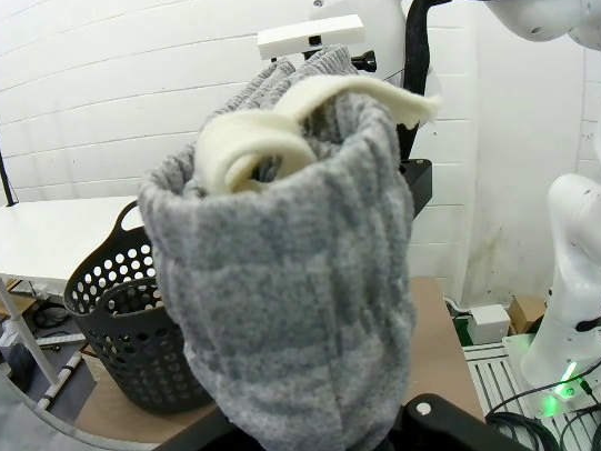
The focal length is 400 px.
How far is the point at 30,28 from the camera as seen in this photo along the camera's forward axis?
4.610 feet

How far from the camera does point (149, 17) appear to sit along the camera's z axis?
56.25 inches

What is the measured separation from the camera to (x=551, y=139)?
1.43 metres

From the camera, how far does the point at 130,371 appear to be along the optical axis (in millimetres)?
452

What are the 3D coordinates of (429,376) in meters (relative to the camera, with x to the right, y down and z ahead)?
(0.194, 0.224, 0.550)

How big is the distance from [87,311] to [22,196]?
5.595 ft

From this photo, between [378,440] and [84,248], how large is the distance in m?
1.10

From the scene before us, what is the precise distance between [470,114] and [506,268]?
712mm

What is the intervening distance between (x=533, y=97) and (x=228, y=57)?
1246mm

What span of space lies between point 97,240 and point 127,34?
96.0 centimetres

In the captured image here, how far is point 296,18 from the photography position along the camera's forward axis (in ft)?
4.69

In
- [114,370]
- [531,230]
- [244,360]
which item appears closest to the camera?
[244,360]

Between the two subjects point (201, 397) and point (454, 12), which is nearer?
point (201, 397)

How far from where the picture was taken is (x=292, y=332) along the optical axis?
0.07 m

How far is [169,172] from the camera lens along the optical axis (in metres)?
0.08

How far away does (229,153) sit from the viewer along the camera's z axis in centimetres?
6.6

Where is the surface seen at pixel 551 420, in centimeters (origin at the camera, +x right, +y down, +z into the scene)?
(46.2, 35.4, 57.0)

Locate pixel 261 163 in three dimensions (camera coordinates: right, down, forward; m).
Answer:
(-0.007, -0.011, 0.070)

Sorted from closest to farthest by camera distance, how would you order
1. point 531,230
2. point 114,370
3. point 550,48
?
point 114,370 → point 550,48 → point 531,230

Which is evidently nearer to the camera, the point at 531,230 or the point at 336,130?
the point at 336,130

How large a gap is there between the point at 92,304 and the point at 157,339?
8.03 inches

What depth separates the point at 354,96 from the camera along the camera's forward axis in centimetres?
7.9
